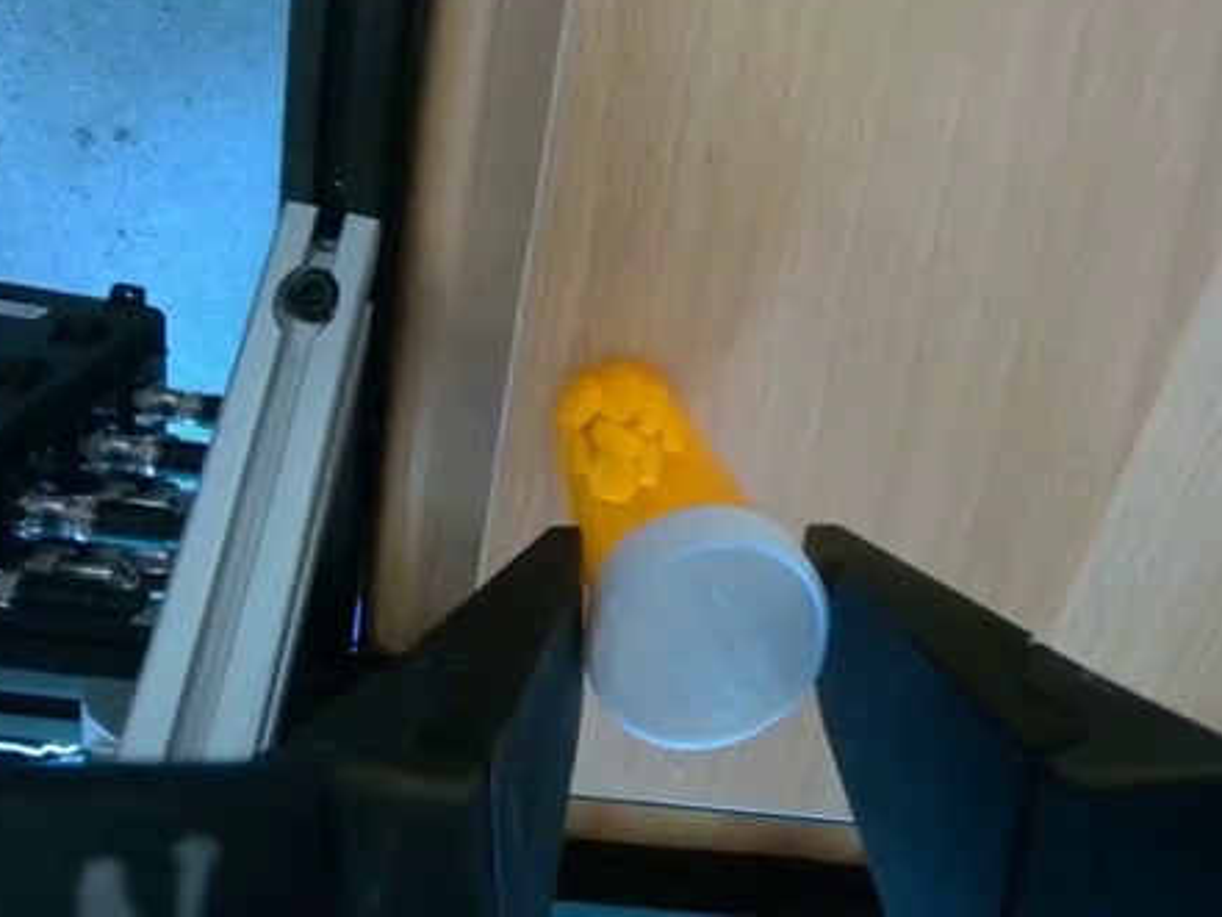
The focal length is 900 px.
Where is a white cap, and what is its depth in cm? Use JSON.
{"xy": [707, 630], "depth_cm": 9.2}
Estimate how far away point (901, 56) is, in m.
0.128
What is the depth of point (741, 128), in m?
0.130
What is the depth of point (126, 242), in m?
0.928
